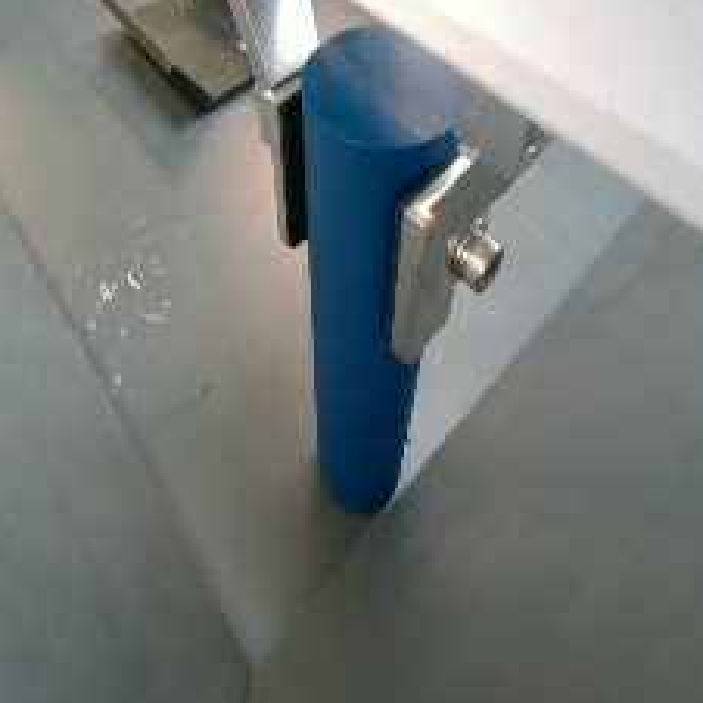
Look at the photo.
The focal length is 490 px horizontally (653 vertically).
**Estimate depth: the spot at pixel (241,101). Roughly is fine.**
About 359 mm.

**Could you estimate how far the spot at pixel (331,250) is from the camera? Roughly is fine.**
About 132 mm.

**Compare the depth of the spot at pixel (178,654) and the spot at pixel (138,387); which is closer to the camera?**
The spot at pixel (178,654).

**how much further back is the spot at pixel (10,153) compared to the spot at pixel (402,169)
Roughly is fine.**
About 209 mm.

**I'm wondering how far the spot at pixel (402,169) is from the spot at pixel (241,101). Roughly is fine.**
About 285 mm.

